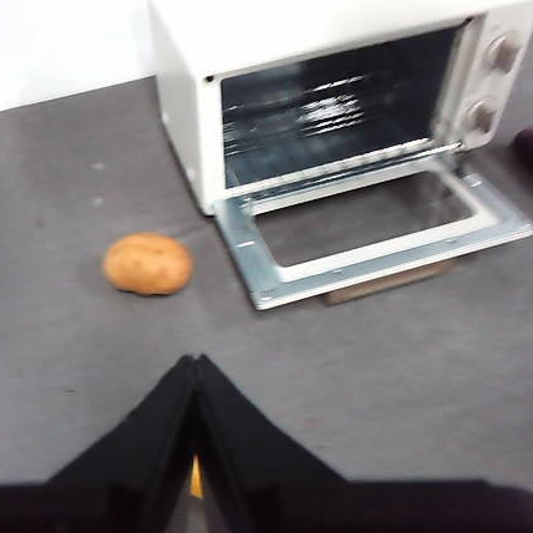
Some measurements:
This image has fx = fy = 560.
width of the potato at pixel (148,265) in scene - 6 centimetres
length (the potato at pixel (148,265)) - 10 centimetres
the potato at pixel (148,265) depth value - 57 centimetres
